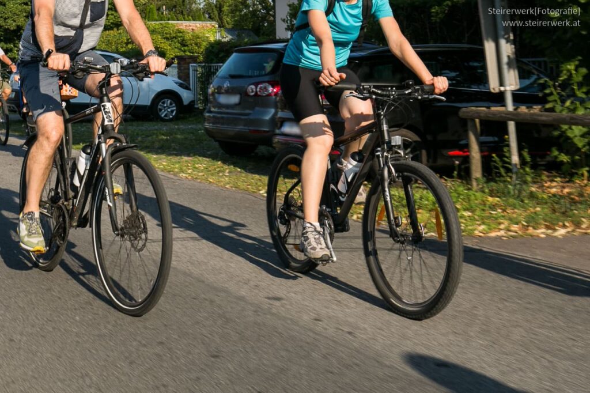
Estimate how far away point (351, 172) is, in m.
4.988
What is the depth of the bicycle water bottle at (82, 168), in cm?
498.8
